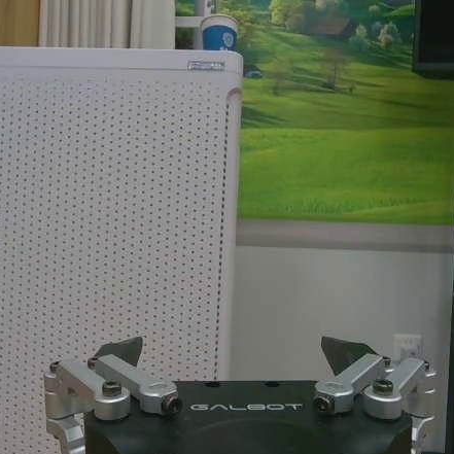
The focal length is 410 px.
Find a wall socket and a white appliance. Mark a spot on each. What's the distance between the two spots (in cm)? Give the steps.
Wall socket: pixel (409, 345), depth ~ 123.4 cm
White appliance: pixel (102, 151), depth ~ 78.8 cm
Gap across the image ~ 94.4 cm
Depth gap = 123.4 - 78.8 = 44.6 cm
Straight-line distance = sqrt(gap across the image**2 + depth gap**2) = sqrt(94.4**2 + 44.6**2) = 104.4 cm
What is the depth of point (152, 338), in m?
0.782
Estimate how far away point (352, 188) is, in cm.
124.7
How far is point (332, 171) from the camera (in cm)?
125.0
